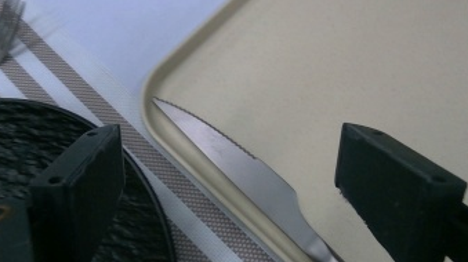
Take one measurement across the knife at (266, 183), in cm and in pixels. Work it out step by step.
Actual span ~ 2.0 cm
Edge pixels: (252, 198), (276, 174)
Span in pixels = sqrt((276 - 252)**2 + (198 - 174)**2) = 34 px
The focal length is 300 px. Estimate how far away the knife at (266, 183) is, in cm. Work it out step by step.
Depth = focal length * actual span / span in pixels = 300 * 2.0 / 34 = 17.6 cm
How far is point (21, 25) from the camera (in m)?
0.214
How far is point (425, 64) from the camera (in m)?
0.192
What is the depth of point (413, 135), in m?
0.177
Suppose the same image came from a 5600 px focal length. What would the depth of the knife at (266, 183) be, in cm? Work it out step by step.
Depth = focal length * actual span / span in pixels = 5600 * 2.0 / 34 = 329.4 cm
